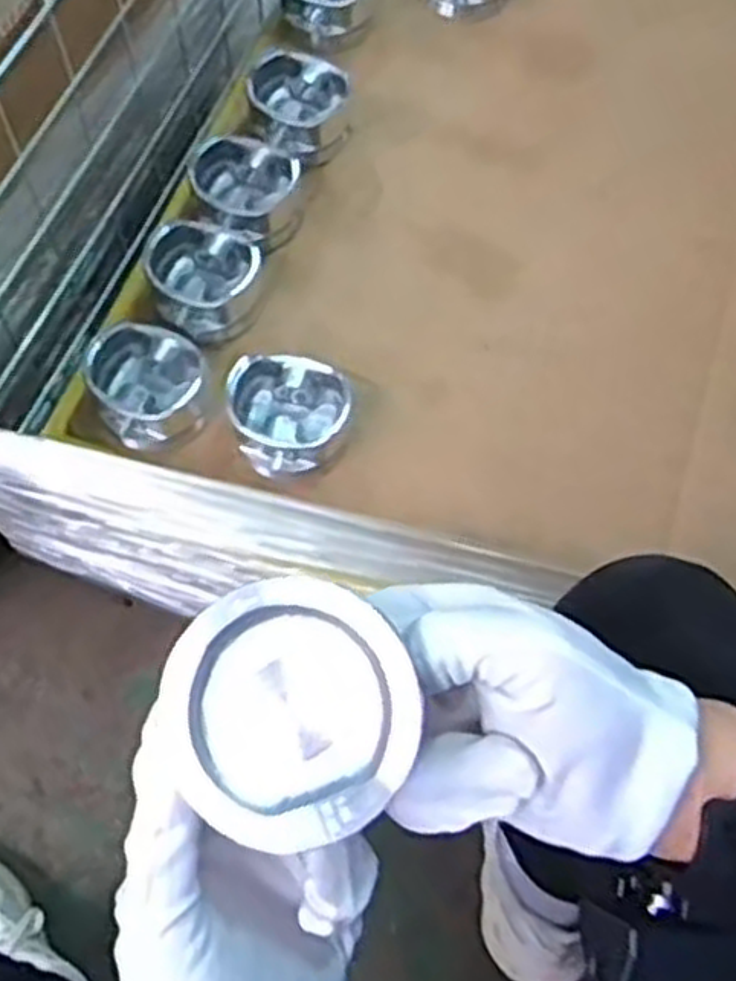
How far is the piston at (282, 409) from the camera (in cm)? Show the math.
Opposite edges: (225, 406), (355, 406)
True span ≈ 8.3 cm
Span in the image = 355 - 225 = 130 px
Focal length ≈ 1060 px
Depth = focal length * true span / span in the image = 1060 * 8.3 / 130 = 67.7 cm
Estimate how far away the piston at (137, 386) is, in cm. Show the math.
Opposite edges: (142, 323), (142, 452)
True span ≈ 8.4 cm
Span in the image = 452 - 323 = 129 px
Depth = focal length * true span / span in the image = 1060 * 8.4 / 129 = 69.0 cm
